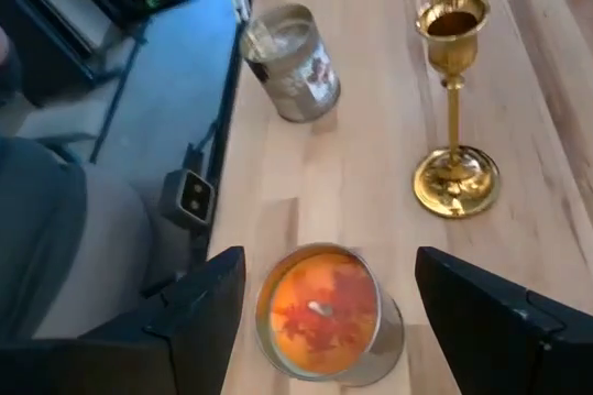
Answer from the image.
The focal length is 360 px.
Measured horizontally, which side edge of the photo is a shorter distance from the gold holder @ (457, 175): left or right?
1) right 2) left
1)
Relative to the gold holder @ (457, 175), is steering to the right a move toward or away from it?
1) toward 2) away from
1)
